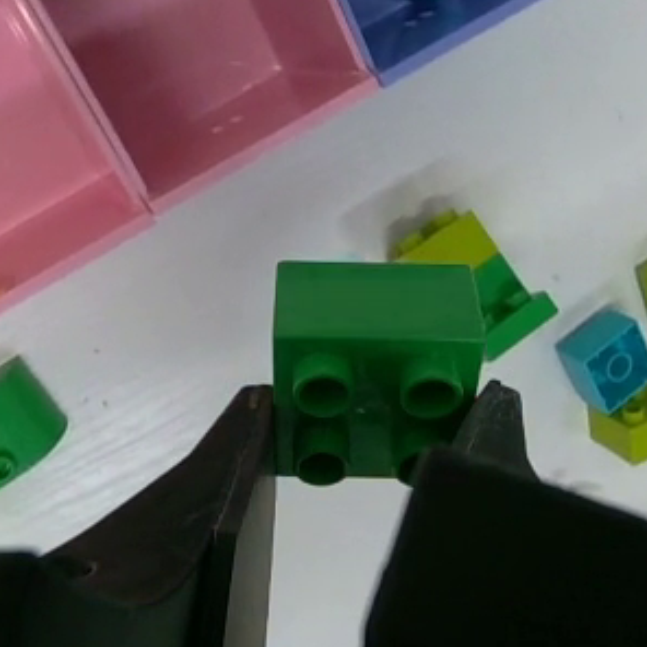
Cutting a taut straight cable from the camera to each object, which object, the dark green lego at (x=377, y=342) or the cyan lego at (x=608, y=361), gets the shorter cable?
Answer: the dark green lego
If the cyan lego at (x=608, y=361) swapped spots with whatever lies at the centre of the frame, would the cyan lego at (x=608, y=361) head left or right?
Answer: left
Would choosing the cyan lego at (x=608, y=361) be an error if the request was for whichever of the cyan lego at (x=608, y=361) and the dark green lego at (x=377, y=342) is further right in the image?
Answer: no
If the dark green lego at (x=377, y=342) were moved to exactly where the cyan lego at (x=608, y=361) is, would it look bigger in the photo?
Answer: no
